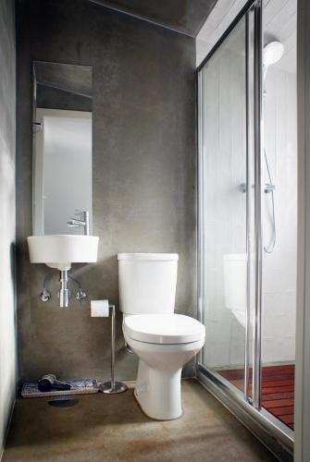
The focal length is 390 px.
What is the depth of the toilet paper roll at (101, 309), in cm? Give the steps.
Opposite edges: (90, 308), (109, 308)
True size ≈ 11.2 cm
Size in the image = 109 - 90 = 19 px
Distance = focal length × true size / size in the image = 390 × 11.2 / 19 = 229.9 cm
